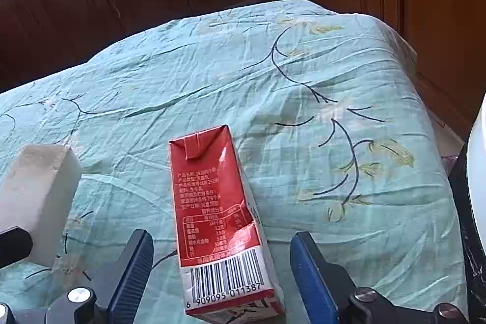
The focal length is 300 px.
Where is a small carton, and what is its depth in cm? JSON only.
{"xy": [227, 272], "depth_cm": 10.1}
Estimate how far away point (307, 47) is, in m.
0.251
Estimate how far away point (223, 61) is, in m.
0.281
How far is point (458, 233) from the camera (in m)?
0.117
